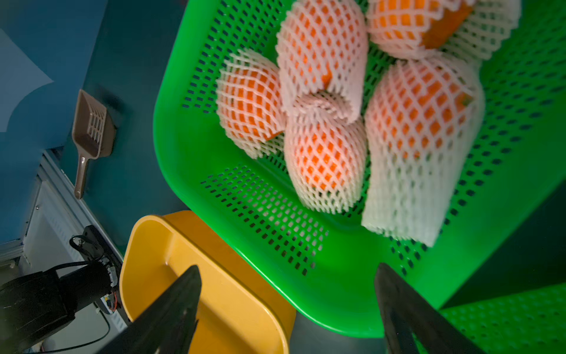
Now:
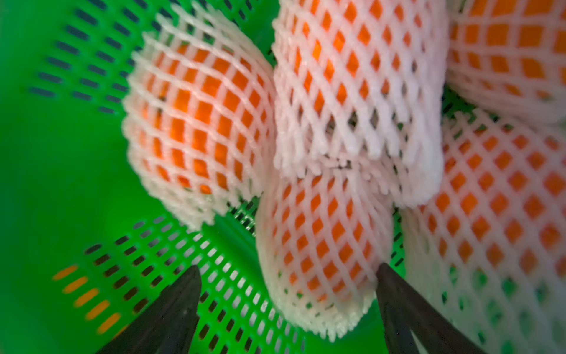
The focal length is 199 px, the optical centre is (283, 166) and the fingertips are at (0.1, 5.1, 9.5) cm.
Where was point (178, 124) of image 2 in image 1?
[240, 103]
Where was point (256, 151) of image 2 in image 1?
[276, 110]
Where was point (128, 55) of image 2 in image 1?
[213, 82]
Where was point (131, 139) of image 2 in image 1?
[222, 115]
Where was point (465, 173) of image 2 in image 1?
[383, 96]
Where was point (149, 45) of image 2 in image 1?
[223, 74]
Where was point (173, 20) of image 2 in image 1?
[230, 60]
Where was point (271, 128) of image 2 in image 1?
[281, 98]
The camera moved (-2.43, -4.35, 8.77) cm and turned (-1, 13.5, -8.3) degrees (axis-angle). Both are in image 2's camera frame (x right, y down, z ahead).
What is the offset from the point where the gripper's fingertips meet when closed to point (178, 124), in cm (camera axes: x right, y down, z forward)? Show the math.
In image 1: (240, 103)
Lens distortion: small, but non-square pixels can throw off triangulation
Depth by eye ~ 7.9 cm
Right of the camera = (x - centre x) * depth / focal length = (178 - 283) * 7.9 / 199 = -4.2 cm
Down from the camera = (y - centre y) * depth / focal length = (124 - 166) * 7.9 / 199 = -1.7 cm
From the fingertips = (right, down, depth) - fingertips = (-4.2, -1.7, 7.9) - (0.1, 5.1, 9.5) = (-4.3, -6.8, -1.6) cm
Between the fingers? no
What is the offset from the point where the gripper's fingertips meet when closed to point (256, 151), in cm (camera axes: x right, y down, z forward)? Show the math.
In image 1: (276, 110)
Lens distortion: small, but non-square pixels can throw off triangulation
Depth by eye ~ 8.7 cm
Right of the camera = (x - centre x) * depth / focal length = (256 - 283) * 8.7 / 199 = -1.2 cm
Down from the camera = (y - centre y) * depth / focal length = (151 - 166) * 8.7 / 199 = -0.7 cm
From the fingertips = (right, down, depth) - fingertips = (-1.2, -0.7, 8.7) - (0.1, 5.1, 9.5) = (-1.3, -5.8, -0.8) cm
Between the fingers? no
